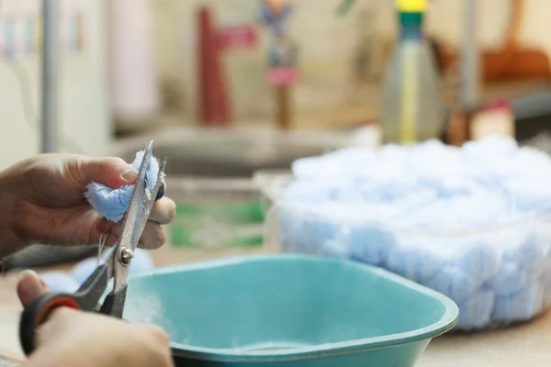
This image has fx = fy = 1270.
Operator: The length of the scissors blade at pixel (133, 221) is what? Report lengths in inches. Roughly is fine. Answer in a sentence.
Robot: Tip to tip, the scissors blade at pixel (133, 221) measures about 5 inches.
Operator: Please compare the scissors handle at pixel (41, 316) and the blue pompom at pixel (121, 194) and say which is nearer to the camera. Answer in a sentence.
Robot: Of the scissors handle at pixel (41, 316) and the blue pompom at pixel (121, 194), nearest the camera position is the scissors handle.
